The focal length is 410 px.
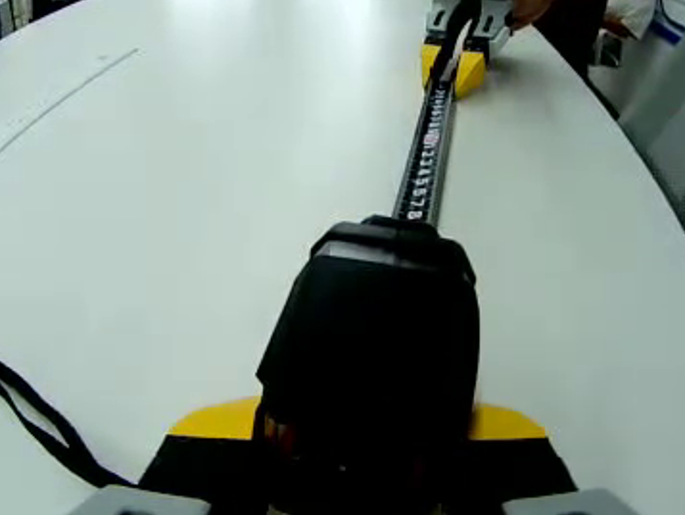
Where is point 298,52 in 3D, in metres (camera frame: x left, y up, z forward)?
(0.052, 0.221, 0.400)

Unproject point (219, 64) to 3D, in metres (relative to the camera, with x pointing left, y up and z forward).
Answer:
(0.132, 0.196, 0.373)

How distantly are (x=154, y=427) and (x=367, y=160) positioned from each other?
198mm

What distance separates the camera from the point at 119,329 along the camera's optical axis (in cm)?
16.2

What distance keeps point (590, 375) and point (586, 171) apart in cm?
18.2

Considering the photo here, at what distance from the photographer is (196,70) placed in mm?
363

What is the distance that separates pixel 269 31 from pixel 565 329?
1.583ft

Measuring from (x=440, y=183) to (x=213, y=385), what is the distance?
17.5cm

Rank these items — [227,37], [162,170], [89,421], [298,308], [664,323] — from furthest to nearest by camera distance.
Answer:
[227,37] > [162,170] > [664,323] > [89,421] > [298,308]

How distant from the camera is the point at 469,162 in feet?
0.857

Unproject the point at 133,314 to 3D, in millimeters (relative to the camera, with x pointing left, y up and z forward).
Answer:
(96, -28, 168)

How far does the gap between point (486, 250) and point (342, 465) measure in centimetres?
15.3

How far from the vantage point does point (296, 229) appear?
0.210 metres

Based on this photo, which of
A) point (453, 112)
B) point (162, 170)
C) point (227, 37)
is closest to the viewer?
point (162, 170)

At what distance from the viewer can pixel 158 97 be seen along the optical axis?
12.57 inches

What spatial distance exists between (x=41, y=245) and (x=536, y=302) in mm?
275

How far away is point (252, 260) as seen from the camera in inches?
7.64

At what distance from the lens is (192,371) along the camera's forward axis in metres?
0.152

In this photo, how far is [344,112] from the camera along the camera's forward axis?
0.303m

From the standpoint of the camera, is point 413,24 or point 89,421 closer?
point 89,421

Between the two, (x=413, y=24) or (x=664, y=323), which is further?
(x=413, y=24)

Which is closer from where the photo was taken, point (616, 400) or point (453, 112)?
point (616, 400)

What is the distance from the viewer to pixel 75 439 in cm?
12.2
